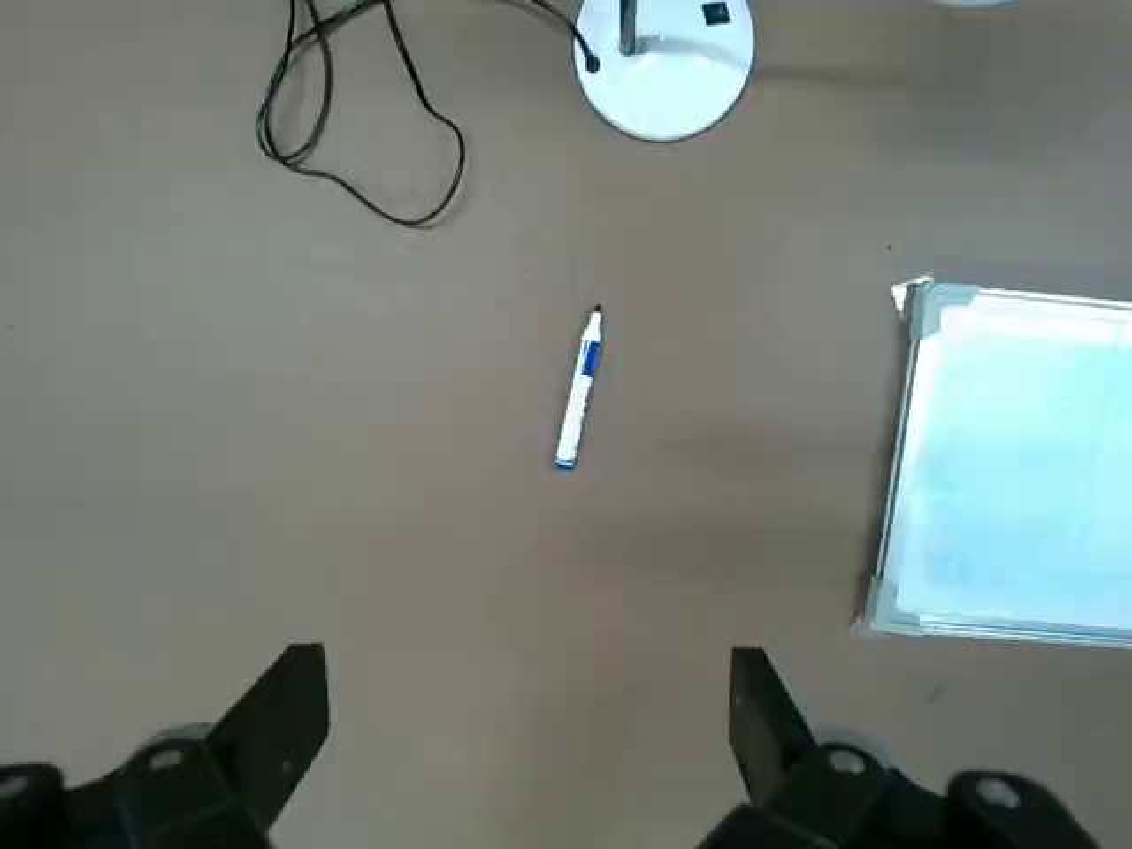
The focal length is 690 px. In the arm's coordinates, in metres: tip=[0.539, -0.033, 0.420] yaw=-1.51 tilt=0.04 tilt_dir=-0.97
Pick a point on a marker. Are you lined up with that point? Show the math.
Marker: at (591, 336)
Spot straight below the gripper: (550, 442)
Gap right in the picture ≈ 0.033 m
Gap up in the picture ≈ 0.086 m
Picture right, in the arm's axes = (cos(yaw), sin(yaw)) = (cos(-1.51), sin(-1.51)) = (0.061, -0.998)
Picture up, in the arm's axes = (-sin(yaw), cos(yaw)) = (0.998, 0.061)
Move = gap right * picture right + gap up * picture up = 0.033 * (0.061, -0.998) + 0.086 * (0.998, 0.061) = (0.088, -0.028) m
New position = tip + move = (0.539, -0.033) + (0.088, -0.028) = (0.627, -0.061) m
Length of the move = sqrt(0.088^2 + (-0.028)^2) = 0.092 m
Lined up (within 0.02 m)? 0.092 >= 0.02, so no
